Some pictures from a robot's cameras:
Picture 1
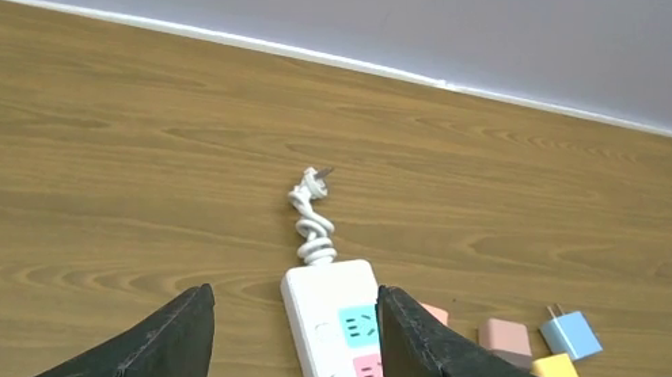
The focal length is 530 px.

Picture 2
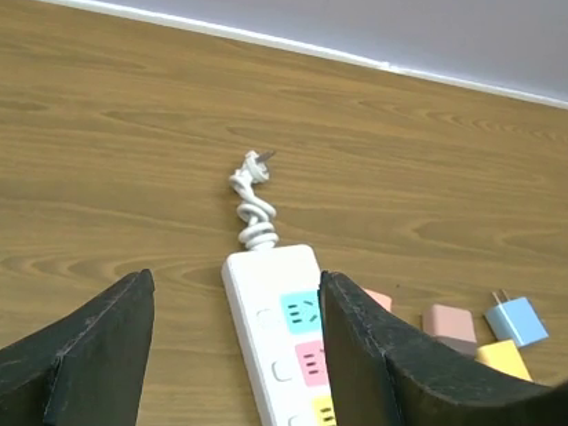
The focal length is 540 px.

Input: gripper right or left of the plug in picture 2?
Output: Left.
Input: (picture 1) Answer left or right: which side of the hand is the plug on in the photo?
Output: Right.
